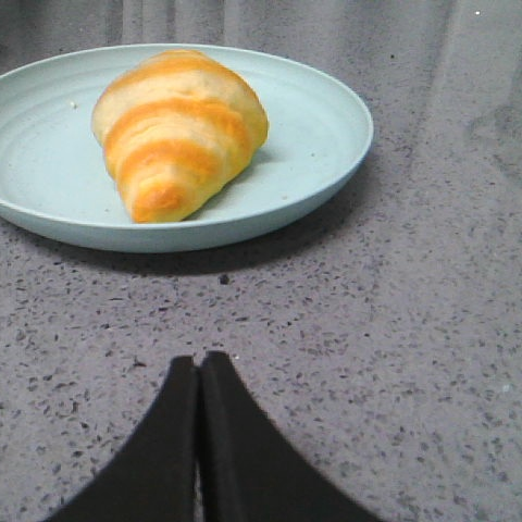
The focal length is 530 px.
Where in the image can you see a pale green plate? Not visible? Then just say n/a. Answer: (x=16, y=152)
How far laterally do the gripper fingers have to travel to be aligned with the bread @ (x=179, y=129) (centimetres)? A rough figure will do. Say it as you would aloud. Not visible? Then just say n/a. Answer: One centimetre to the left
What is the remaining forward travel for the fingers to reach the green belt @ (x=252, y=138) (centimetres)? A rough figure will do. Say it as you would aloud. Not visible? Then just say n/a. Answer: n/a
